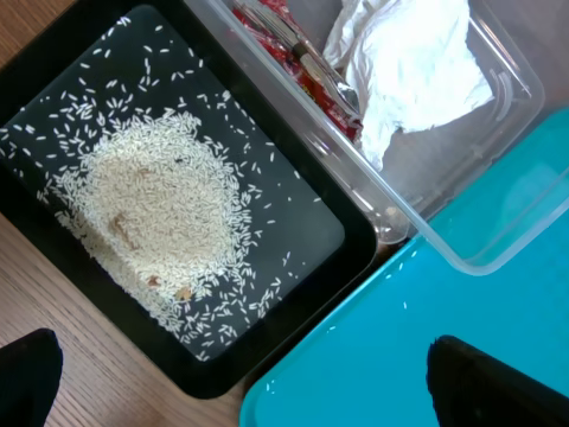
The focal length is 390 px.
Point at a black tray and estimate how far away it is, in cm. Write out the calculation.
Position in the image: (25, 77)
Endpoints: (32, 43), (293, 334)
Span in the image = sqrt((293 - 32)**2 + (334 - 43)**2) = 391 px
Actual span ~ 28.2 cm
Depth = focal length * actual span / span in the image = 390 * 28.2 / 391 = 28.1 cm
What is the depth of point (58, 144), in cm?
29.5
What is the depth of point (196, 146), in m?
0.303
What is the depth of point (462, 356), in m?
0.082
